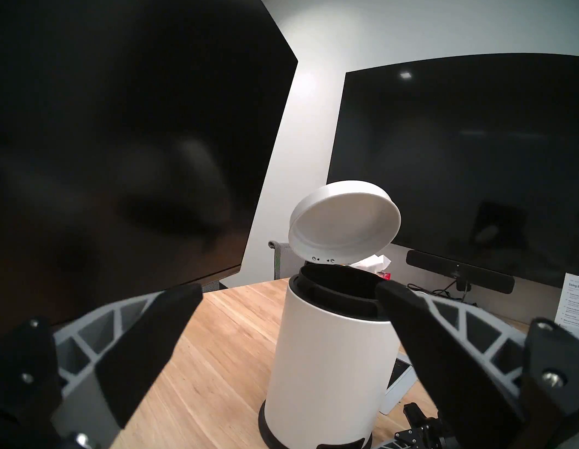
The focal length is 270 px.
[INFO] nearer item, the spot at [221, 197] vs the spot at [540, 312]: spot at [221, 197]
[INFO] nearer item, the spot at [530, 168] vs the spot at [263, 417]: spot at [263, 417]
[INFO] nearer item, the spot at [381, 133] vs the spot at [316, 80]: spot at [381, 133]
[INFO] measured depth of the spot at [502, 244] (inches): 39.1
[INFO] distance the spot at [502, 244] to the spot at [316, 80] (inches): 61.7
